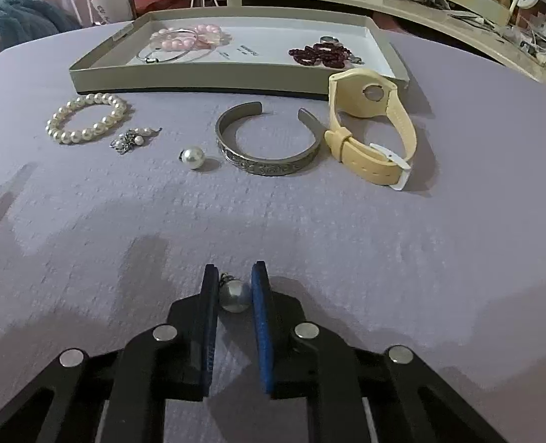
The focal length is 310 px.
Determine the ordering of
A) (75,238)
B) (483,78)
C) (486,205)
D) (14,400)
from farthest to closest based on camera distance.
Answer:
(483,78) → (486,205) → (75,238) → (14,400)

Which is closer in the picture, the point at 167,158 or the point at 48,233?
the point at 48,233

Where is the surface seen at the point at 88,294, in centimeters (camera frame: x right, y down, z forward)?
(-8.4, 3.6, 12.1)

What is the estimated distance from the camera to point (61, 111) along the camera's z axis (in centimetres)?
20.6

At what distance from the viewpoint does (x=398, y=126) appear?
18.2cm

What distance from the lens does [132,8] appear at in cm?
56.5

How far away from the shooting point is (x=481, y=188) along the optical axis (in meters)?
0.17

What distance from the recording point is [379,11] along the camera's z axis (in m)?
0.55

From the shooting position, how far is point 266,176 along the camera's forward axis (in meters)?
0.17

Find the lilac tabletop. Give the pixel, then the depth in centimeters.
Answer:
(336,222), 15.3 centimeters

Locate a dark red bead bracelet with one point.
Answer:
(318,54)

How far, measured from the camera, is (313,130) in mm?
194

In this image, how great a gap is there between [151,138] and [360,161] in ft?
0.44

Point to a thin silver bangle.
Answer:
[167,53]

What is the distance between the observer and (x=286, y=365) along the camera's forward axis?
7.3 cm

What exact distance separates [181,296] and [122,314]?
0.03 metres

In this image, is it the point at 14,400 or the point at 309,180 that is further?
the point at 309,180

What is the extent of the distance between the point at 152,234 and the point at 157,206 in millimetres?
18

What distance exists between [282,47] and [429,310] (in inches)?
11.02

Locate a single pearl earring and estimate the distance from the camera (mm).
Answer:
(235,296), 119 mm

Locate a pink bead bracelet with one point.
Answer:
(206, 33)

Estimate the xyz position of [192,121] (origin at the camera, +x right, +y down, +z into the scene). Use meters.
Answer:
(-0.056, -0.070, 0.201)
